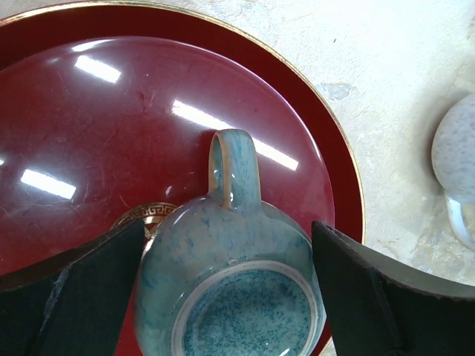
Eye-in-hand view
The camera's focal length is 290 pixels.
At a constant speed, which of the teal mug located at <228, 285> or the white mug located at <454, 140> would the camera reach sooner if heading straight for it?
the teal mug
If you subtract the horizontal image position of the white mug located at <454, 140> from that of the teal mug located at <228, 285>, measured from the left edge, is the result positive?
no
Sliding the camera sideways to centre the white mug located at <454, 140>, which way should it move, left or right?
right
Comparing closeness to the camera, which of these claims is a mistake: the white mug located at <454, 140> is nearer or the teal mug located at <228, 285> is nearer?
the white mug is nearer
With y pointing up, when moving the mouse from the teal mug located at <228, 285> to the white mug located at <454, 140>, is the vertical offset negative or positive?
positive
